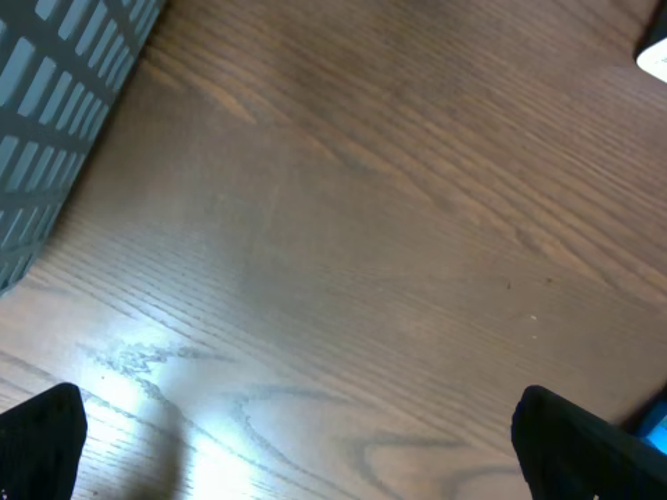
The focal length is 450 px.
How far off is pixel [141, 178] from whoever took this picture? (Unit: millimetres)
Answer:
342 mm
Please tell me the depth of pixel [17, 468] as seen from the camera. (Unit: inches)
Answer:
2.9 in
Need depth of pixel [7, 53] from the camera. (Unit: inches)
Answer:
5.6 in
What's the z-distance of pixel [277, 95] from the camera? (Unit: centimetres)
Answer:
35.7 cm
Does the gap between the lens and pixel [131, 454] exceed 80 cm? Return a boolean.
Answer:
false
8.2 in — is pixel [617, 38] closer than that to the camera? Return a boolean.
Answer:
false
